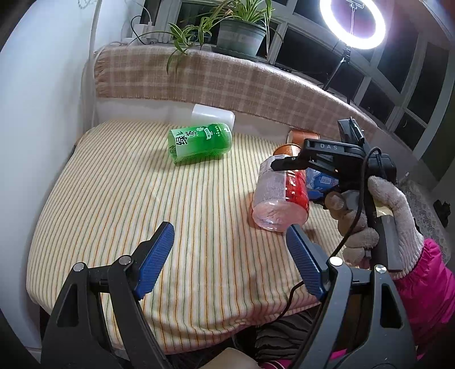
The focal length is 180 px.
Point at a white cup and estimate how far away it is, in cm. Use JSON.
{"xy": [213, 118], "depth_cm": 36.5}
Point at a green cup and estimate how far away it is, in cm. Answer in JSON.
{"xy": [200, 143], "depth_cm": 30.6}
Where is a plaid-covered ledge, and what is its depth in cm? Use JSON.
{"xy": [227, 82], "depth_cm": 36.6}
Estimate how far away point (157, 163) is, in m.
0.306
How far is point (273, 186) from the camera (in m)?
0.226
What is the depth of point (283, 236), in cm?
26.1
